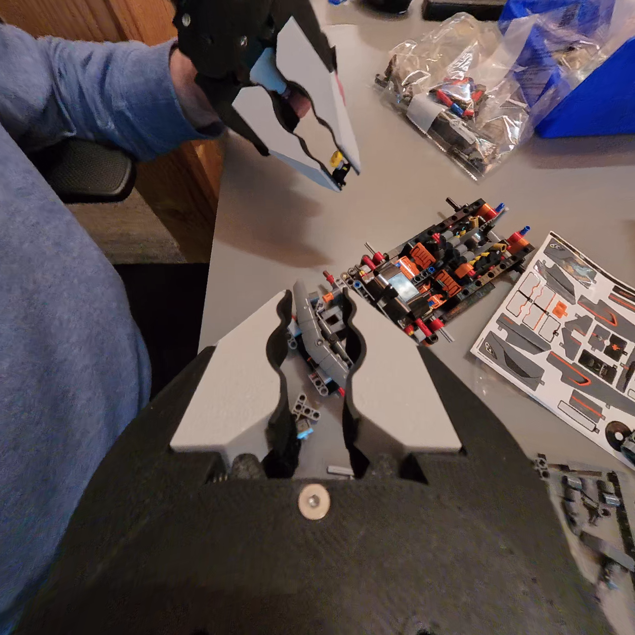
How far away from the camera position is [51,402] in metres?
0.19

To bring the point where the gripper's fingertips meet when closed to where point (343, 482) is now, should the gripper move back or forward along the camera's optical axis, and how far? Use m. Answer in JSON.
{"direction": "back", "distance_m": 0.100}

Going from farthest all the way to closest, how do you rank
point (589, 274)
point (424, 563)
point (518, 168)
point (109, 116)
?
point (518, 168) > point (109, 116) > point (589, 274) > point (424, 563)

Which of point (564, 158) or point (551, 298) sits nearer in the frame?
point (551, 298)

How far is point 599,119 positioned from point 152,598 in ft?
1.74

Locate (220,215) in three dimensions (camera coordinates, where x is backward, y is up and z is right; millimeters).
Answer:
(-297, 114, -109)

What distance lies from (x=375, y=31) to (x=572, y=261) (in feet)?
1.50

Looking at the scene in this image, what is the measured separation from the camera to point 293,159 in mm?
209

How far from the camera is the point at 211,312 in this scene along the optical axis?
25.7 cm

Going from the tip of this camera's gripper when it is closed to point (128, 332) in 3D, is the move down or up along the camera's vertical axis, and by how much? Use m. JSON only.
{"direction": "down", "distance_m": 0.030}

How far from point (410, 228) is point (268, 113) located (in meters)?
0.17

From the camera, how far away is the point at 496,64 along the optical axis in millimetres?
342

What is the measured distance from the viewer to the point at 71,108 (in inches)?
11.55

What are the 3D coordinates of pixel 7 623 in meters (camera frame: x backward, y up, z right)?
(-0.174, -0.200, -0.202)

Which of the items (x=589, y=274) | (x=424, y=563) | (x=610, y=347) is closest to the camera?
(x=424, y=563)

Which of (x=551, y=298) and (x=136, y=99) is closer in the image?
(x=551, y=298)

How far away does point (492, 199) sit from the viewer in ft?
1.00

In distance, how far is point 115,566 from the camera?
4.1 centimetres

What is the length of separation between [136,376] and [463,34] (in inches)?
23.54

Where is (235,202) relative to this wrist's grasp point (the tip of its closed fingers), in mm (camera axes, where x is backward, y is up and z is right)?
(-151, 116, -94)

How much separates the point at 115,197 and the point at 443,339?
1.268 ft

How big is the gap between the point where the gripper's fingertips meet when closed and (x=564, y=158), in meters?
0.39

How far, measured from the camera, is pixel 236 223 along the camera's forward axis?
0.29m

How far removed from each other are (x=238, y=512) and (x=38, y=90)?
432 millimetres

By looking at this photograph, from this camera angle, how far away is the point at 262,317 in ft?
0.35

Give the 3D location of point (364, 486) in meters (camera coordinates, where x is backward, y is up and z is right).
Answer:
(-0.052, -0.033, 0.009)

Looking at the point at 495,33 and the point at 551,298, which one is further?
the point at 495,33
